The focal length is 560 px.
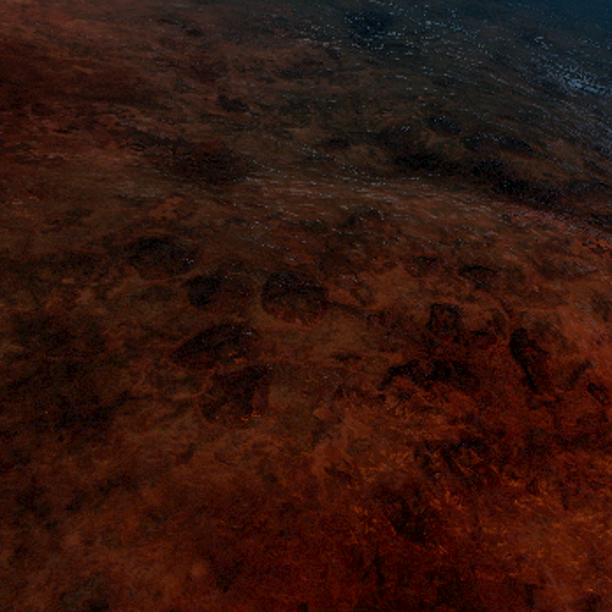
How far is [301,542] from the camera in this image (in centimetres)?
115

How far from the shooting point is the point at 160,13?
4356 mm

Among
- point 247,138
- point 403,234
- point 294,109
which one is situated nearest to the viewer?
point 403,234

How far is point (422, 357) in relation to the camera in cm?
166

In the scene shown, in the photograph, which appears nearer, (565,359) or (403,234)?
(565,359)

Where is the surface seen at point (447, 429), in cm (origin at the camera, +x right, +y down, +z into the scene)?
(38, 33, 147)

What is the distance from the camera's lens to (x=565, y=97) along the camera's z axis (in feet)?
15.7

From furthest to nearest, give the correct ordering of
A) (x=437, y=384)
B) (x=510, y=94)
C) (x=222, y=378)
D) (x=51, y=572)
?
(x=510, y=94), (x=437, y=384), (x=222, y=378), (x=51, y=572)

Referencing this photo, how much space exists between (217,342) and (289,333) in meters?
0.20

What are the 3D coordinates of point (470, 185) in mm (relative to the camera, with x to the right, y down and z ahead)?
(842, -596, 2985)

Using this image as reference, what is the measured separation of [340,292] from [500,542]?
2.79ft

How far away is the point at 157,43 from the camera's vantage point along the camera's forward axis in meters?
3.80

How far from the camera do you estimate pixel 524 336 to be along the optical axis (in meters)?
1.81

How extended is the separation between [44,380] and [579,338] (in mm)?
1620

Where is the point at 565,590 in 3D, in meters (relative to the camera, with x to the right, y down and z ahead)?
(0.58, 0.64, 1.20)

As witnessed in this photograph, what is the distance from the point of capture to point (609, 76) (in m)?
6.31

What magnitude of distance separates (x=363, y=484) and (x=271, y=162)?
1.84m

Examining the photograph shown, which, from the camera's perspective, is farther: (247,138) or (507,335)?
(247,138)

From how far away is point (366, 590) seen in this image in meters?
1.11

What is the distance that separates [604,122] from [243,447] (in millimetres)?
4252

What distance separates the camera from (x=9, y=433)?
1.22 m

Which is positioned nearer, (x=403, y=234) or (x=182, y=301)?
(x=182, y=301)

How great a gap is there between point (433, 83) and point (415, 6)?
3793 mm
